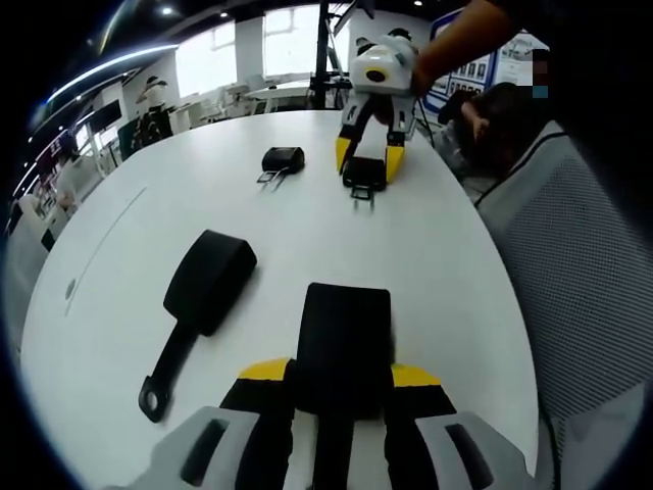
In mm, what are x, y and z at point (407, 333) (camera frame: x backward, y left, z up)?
(-136, -48, -48)

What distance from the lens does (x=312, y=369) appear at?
93 mm

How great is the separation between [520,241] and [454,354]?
0.534ft

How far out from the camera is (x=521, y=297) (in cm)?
16.6

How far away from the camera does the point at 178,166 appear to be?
1.028ft

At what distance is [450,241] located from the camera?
0.629ft

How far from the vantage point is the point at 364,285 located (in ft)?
0.523

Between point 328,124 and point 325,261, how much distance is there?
40.1 centimetres

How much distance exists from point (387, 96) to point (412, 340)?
296 mm

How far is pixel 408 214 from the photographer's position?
213 millimetres

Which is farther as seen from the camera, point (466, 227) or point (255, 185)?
point (255, 185)

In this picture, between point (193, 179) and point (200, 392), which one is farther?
point (193, 179)

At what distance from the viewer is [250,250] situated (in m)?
0.154

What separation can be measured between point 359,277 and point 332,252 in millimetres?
32

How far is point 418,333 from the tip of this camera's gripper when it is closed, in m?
0.057

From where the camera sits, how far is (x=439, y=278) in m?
0.164

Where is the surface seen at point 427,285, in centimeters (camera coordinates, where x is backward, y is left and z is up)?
(-16.0, -7.1, -1.9)

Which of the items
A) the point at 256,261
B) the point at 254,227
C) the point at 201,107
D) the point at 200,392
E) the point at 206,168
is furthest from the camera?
the point at 201,107

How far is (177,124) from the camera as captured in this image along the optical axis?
238.8cm

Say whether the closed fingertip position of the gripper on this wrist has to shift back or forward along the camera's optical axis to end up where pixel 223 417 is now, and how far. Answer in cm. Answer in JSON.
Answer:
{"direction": "back", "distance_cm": 6.3}

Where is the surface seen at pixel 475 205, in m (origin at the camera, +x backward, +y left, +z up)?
(-0.249, -0.192, 0.078)

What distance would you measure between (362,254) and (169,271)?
0.595ft

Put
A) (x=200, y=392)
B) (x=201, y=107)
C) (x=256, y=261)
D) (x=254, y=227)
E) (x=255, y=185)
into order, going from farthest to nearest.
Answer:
(x=201, y=107), (x=255, y=185), (x=254, y=227), (x=256, y=261), (x=200, y=392)

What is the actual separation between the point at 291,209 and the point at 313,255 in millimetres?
67

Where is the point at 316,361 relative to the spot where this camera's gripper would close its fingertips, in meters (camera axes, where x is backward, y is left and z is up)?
(0.021, 0.013, 0.011)

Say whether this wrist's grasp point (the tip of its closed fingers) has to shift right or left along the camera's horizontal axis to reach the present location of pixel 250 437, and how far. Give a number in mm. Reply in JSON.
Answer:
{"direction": "left", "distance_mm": 30}

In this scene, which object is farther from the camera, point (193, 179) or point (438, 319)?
point (193, 179)
